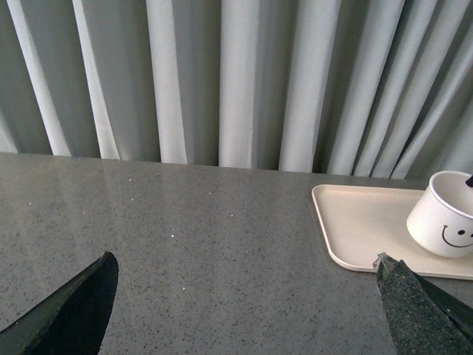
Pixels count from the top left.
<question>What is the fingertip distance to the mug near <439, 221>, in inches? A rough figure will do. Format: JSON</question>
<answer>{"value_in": 16}</answer>
